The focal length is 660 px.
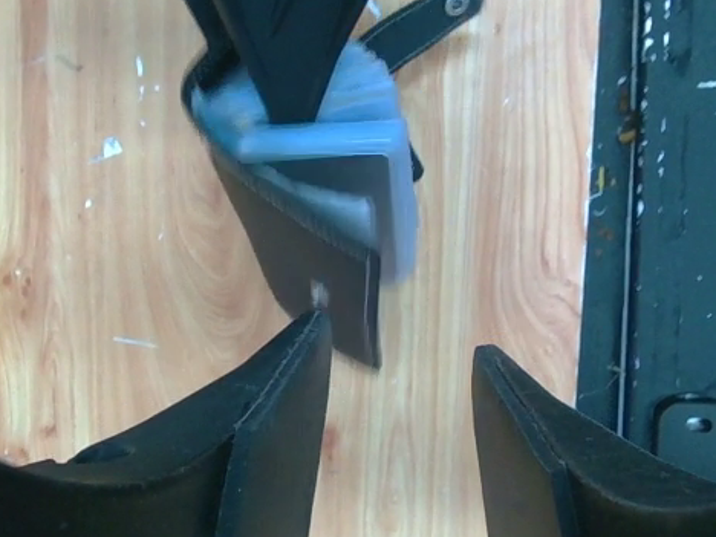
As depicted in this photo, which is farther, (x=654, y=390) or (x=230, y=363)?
(x=230, y=363)

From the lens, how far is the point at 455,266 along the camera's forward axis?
0.299 metres

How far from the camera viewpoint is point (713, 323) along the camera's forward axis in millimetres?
280

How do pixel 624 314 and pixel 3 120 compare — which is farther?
pixel 3 120

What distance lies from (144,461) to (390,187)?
0.499ft

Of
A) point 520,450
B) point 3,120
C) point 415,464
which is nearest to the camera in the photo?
point 520,450

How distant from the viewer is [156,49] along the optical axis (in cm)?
31.6

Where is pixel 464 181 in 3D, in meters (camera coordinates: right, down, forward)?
(0.048, -0.039, 0.296)

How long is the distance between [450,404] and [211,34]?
0.611 ft

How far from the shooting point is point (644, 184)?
11.16 inches

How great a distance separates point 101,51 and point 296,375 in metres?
0.253

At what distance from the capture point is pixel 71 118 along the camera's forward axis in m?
0.325

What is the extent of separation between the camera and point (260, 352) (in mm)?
135

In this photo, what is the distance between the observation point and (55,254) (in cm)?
33.1

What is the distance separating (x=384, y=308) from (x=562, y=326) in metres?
0.081

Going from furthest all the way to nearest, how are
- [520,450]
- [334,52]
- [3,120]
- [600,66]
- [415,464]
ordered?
[3,120] → [415,464] → [600,66] → [334,52] → [520,450]

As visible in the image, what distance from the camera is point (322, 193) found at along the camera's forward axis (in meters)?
0.221

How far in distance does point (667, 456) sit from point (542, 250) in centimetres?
10.6

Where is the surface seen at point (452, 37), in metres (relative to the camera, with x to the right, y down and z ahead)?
(0.042, -0.103, 0.293)

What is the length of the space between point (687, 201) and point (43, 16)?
0.312 metres

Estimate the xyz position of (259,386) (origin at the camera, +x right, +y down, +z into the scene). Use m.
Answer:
(-0.017, 0.020, 0.114)

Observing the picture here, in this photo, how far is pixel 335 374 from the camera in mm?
312
